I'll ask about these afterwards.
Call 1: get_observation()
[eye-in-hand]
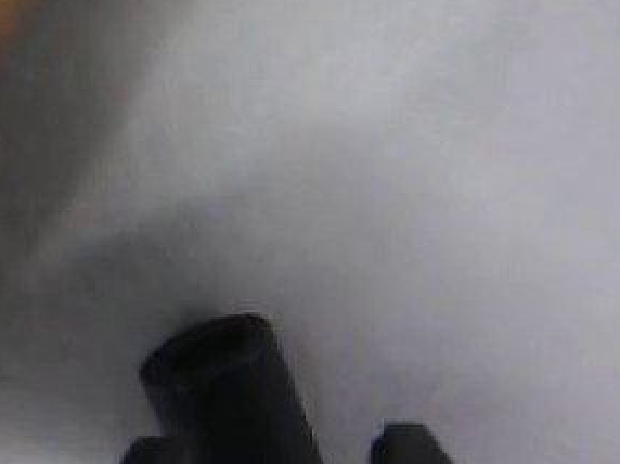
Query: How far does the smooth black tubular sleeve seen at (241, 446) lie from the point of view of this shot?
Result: Somewhere near 110 mm.
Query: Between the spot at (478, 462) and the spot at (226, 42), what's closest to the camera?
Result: It's the spot at (226, 42).
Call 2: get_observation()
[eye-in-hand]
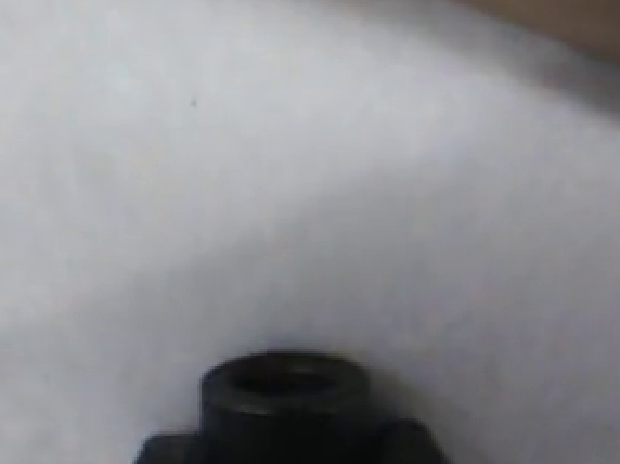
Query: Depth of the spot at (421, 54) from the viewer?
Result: Looks like 101 mm.
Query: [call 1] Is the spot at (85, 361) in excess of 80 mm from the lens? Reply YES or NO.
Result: YES
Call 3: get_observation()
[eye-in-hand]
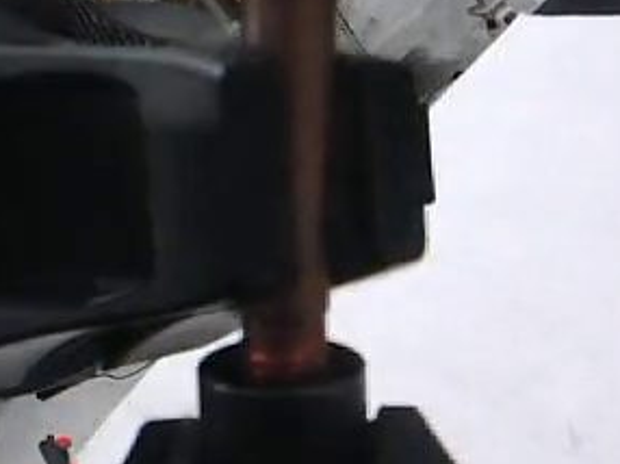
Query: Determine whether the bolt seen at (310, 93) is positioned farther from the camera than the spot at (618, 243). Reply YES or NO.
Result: NO
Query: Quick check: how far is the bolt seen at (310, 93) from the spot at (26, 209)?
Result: I'd say 47 mm.
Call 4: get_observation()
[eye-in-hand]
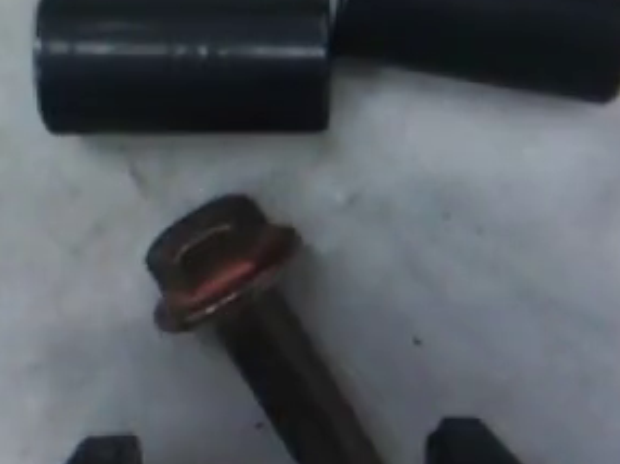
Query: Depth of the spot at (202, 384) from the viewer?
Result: Estimated at 134 mm.
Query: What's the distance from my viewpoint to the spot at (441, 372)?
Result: I'd estimate 134 mm.
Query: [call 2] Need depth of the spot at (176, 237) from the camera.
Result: The camera is 104 mm from the spot at (176, 237).
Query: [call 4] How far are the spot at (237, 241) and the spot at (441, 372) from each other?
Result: Just about 33 mm.
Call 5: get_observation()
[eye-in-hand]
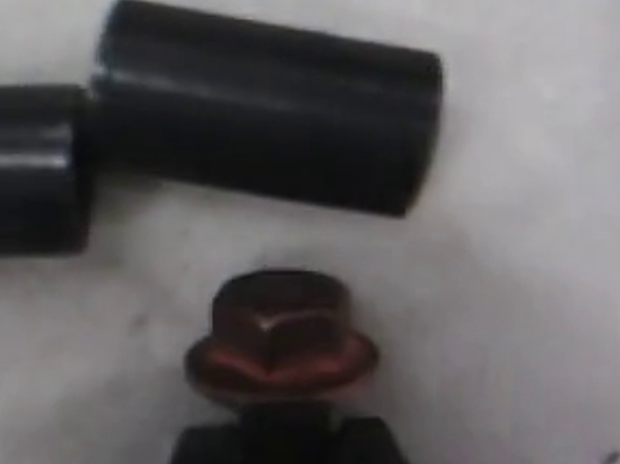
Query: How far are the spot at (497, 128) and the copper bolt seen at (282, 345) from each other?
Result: roughly 30 mm
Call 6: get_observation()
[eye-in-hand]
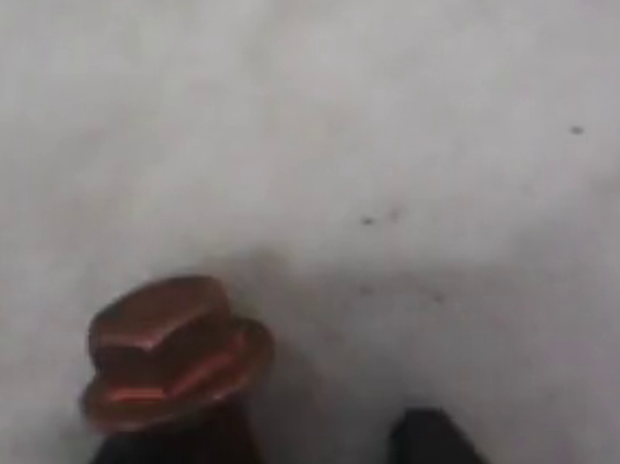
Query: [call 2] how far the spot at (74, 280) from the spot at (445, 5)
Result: I'd say 45 mm.
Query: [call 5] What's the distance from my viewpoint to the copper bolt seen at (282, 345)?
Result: Around 96 mm.
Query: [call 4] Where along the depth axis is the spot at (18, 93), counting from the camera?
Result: It's about 126 mm away.
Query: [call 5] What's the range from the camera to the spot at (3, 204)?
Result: About 86 mm from the camera.
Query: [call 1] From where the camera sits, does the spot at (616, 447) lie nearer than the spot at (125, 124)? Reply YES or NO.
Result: NO
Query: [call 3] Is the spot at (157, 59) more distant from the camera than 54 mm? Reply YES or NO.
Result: YES
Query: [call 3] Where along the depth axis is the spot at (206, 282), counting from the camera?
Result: About 106 mm.
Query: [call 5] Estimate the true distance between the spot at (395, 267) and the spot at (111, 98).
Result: I'd say 35 mm.
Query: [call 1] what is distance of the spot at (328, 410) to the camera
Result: The camera is 120 mm from the spot at (328, 410).
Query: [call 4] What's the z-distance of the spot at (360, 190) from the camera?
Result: That's 129 mm.
